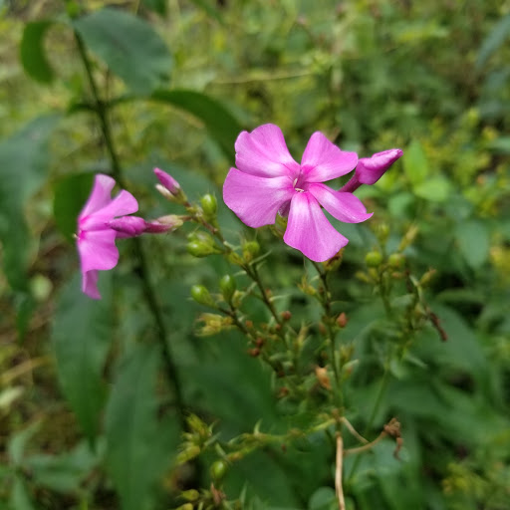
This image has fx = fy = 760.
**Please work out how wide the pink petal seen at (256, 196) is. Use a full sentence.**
From the image, the width of the pink petal seen at (256, 196) is estimated at 0.9cm.

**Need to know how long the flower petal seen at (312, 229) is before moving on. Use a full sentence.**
The longest side of the flower petal seen at (312, 229) is approximately 1.2cm.

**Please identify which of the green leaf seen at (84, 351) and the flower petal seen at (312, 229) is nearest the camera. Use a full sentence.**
Of the two, the green leaf seen at (84, 351) and the flower petal seen at (312, 229), the one nearest the camera is the flower petal.

